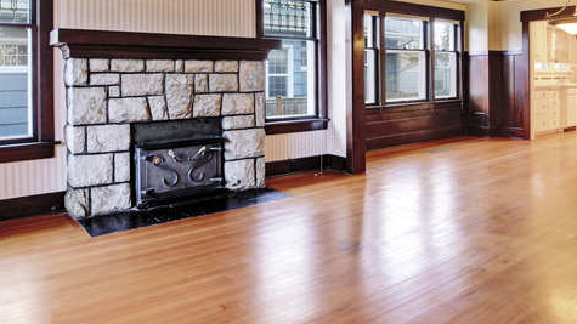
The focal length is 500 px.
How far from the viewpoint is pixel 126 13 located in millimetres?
4724

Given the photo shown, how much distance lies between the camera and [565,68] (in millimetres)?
10530

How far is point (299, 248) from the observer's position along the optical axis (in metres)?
3.67

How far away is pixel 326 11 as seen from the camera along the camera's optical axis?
20.7 feet

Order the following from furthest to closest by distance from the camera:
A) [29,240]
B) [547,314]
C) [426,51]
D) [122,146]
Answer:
[426,51], [122,146], [29,240], [547,314]

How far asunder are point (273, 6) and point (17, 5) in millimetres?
2790

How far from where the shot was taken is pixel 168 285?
120 inches

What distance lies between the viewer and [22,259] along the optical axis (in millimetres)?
3541

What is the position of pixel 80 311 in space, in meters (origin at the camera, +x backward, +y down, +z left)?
(-2.74, 0.79, 1.10)

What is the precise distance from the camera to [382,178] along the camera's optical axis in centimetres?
604

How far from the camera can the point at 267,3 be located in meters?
5.92

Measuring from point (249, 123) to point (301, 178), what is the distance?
3.64 feet

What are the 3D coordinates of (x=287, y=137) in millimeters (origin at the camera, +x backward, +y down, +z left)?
(-6166, -308, 12)

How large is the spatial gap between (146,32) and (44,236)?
205 centimetres

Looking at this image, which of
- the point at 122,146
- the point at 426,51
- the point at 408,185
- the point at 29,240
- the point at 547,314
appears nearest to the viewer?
the point at 547,314

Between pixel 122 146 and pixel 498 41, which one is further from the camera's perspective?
pixel 498 41

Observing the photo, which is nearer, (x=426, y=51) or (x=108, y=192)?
(x=108, y=192)

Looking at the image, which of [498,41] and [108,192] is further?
[498,41]

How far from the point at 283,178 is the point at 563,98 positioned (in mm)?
7558

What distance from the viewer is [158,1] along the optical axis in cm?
489

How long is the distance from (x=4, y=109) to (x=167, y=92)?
1400 mm

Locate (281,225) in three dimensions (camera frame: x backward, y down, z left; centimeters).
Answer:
(-423, 52, 6)

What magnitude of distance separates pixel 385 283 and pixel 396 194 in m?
2.30
